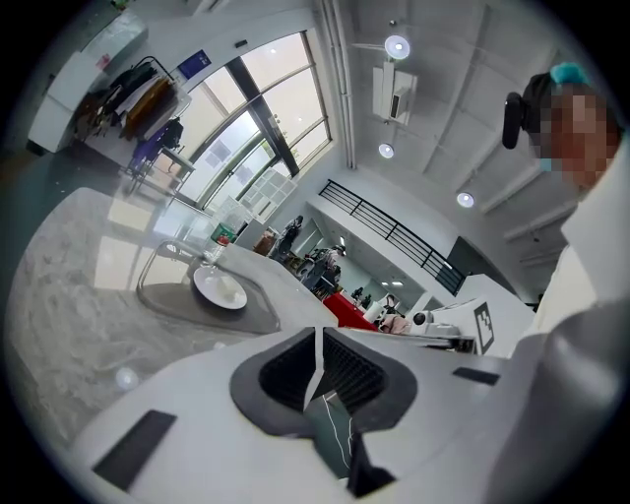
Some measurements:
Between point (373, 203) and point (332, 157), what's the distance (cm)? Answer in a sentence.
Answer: As the crow flies, point (373, 203) to point (332, 157) is 223.2 centimetres.
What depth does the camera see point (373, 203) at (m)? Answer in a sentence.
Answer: From where the picture was taken, point (373, 203) is about 5.057 metres away.
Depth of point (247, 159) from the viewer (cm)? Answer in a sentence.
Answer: In this image, the depth of point (247, 159) is roughly 304.6 centimetres.
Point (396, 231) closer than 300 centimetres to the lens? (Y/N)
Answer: N
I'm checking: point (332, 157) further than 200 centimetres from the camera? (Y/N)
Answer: Y
